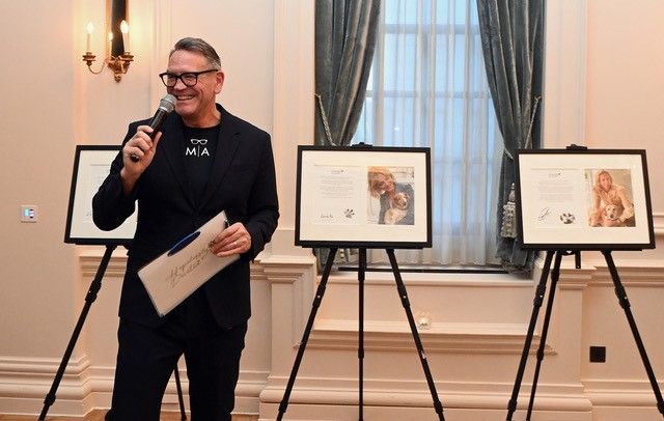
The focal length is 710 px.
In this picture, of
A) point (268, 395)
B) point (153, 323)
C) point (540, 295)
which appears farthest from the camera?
point (268, 395)

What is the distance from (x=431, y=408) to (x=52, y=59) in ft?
9.49

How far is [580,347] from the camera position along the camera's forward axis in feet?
13.0

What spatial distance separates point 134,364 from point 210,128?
2.73 feet

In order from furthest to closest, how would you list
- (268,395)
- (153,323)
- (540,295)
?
(268,395)
(540,295)
(153,323)

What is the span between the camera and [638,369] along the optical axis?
158 inches

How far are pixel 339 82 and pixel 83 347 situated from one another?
2149 millimetres

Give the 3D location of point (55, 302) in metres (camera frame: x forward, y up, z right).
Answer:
(4.09, -0.53, -1.58)

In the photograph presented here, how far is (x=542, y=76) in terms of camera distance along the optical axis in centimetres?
405

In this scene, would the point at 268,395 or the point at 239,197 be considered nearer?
the point at 239,197

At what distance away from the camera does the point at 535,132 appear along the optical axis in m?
4.11

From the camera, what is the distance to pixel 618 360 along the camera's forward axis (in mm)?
4012

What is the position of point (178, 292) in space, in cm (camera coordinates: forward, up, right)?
(228, -26, -49)

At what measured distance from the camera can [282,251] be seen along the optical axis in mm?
4020

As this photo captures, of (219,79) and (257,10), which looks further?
(257,10)

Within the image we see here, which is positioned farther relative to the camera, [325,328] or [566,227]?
[325,328]

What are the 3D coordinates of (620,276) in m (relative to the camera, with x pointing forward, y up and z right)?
(3.96, -0.37, 1.60)

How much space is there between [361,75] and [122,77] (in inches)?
54.0

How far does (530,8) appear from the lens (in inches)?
160

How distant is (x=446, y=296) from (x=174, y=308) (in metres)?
2.13

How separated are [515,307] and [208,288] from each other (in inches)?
89.0

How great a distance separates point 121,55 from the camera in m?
4.05

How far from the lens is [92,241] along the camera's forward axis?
342cm
